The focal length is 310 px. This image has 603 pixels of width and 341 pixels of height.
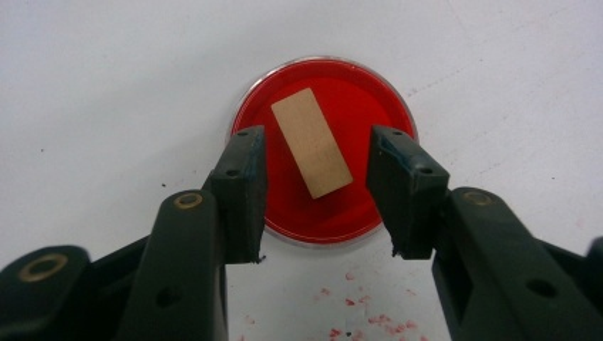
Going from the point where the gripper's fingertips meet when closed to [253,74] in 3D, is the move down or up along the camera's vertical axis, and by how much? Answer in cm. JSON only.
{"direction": "up", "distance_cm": 4.1}

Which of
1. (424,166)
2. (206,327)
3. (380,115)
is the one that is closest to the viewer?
(206,327)

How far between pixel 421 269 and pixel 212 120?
0.117 m

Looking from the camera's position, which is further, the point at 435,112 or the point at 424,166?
the point at 435,112

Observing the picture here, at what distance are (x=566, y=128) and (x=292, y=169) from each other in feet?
0.411

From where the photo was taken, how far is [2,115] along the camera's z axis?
0.484ft

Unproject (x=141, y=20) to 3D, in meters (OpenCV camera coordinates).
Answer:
(-0.078, -0.073, 0.148)

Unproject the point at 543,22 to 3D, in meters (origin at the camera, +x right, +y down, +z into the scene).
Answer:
(0.112, -0.069, 0.141)

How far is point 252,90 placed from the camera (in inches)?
5.10

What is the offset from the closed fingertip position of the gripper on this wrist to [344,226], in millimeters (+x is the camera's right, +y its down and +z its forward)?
(13, 28, 19)

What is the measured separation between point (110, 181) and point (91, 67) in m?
0.056

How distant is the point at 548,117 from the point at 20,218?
0.248 meters

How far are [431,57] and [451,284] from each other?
10.9 cm

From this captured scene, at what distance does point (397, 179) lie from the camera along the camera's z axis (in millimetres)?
85

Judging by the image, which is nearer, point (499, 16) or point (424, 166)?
point (424, 166)

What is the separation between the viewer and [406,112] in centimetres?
12.6

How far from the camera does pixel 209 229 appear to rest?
6.5cm

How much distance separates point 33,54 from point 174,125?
0.079 metres

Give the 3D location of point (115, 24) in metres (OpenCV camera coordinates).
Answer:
(-0.090, -0.071, 0.149)

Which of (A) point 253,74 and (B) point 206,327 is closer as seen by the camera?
(B) point 206,327

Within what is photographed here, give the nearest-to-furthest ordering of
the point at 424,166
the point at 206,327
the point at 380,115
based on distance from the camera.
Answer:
1. the point at 206,327
2. the point at 424,166
3. the point at 380,115

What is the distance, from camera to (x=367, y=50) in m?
0.143

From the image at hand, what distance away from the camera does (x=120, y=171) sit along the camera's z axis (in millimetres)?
144

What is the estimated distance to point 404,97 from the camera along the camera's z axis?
0.142 metres

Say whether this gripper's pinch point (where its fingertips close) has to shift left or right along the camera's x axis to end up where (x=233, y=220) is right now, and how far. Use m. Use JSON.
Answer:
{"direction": "left", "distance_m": 0.022}

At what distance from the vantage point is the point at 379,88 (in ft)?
0.418

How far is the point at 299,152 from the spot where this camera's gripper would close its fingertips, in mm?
8
